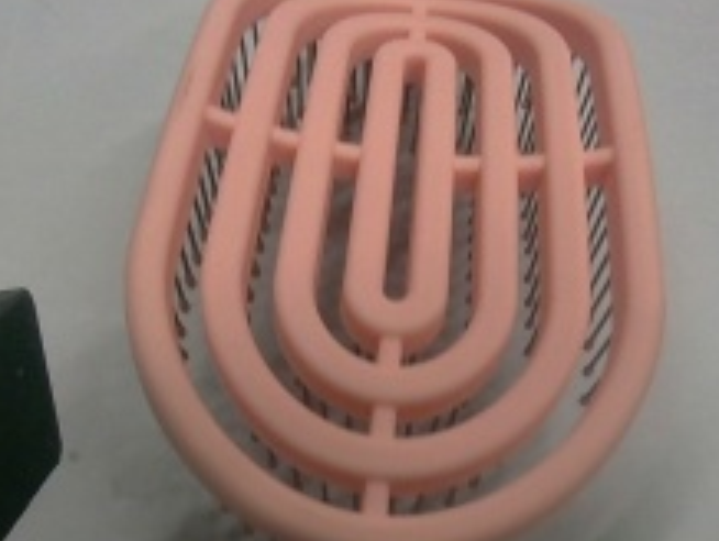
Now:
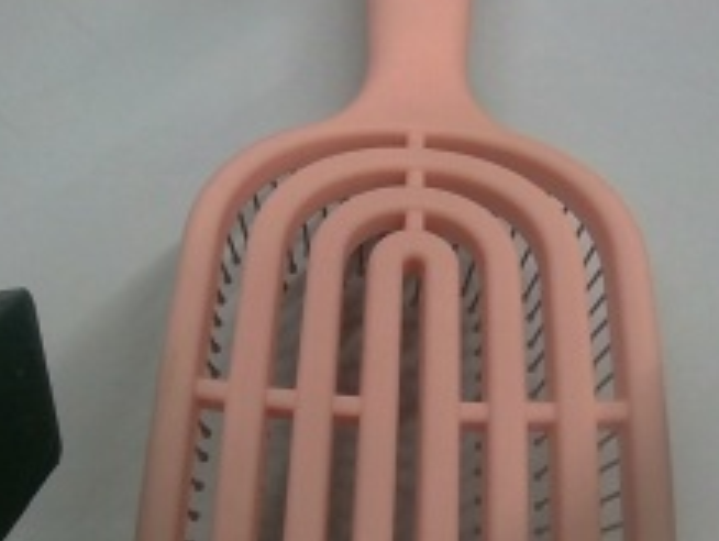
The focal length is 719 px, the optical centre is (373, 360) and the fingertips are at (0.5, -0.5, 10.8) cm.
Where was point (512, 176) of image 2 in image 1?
[514, 11]
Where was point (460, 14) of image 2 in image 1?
out of view
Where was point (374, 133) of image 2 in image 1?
out of view
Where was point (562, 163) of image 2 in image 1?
[563, 4]
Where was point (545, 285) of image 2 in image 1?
[538, 84]
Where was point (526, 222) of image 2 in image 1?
[523, 42]
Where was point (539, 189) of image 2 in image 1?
[539, 20]
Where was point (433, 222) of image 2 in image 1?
[435, 37]
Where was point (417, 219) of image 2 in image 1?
[420, 34]
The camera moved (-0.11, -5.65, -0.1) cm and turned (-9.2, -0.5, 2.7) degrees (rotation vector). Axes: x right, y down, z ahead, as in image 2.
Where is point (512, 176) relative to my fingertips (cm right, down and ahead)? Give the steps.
Same point in image 1: (514, 11)
Lens distortion: small
With the camera's turn undone = (514, 11) rotated by (9.2, 0.5, -2.7) degrees = (514, -153)
Shift in y = -153 - 176 = -329 px
Pixels from centre = -153 - 360 = -513 px
Depth = (focal length * move down - pixels from centre * move ahead) / shift = (719 * (-5.65) - (-513) * (-0.1)) / (-329) = (-4062.35 - 51.3) / (-329) = -4113.65 / (-329) = 12.5 cm
Right of the camera = (x - centre x) * depth / focal length = (512 - 373) * 12.5 / 719 = 2.4 cm
Down from the camera = (y - centre y) * depth / focal length = (176 - 360) * 12.5 / 719 = -3.2 cm
From the fingertips = (right, down, depth) - fingertips = (2.4, -3.2, 12.5) - (0.5, -0.5, 10.8) = (1.9, -2.7, 1.7) cm
Is that point where the fingertips would close? no
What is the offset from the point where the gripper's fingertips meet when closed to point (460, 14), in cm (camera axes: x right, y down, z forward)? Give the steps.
Same point in image 1: out of view, so can't triangulate
Estimated depth ≈ 14.7 cm
Right of the camera = (x - centre x) * depth / focal length = (460 - 373) * 14.7 / 719 = 1.8 cm
Down from the camera = (y - centre y) * depth / focal length = (14 - 360) * 14.7 / 719 = -7.1 cm
From the fingertips = (right, down, depth) - fingertips = (1.8, -7.1, 14.7) - (0.5, -0.5, 10.8) = (1.3, -6.6, 3.9) cm
Is that point where the fingertips would close? no
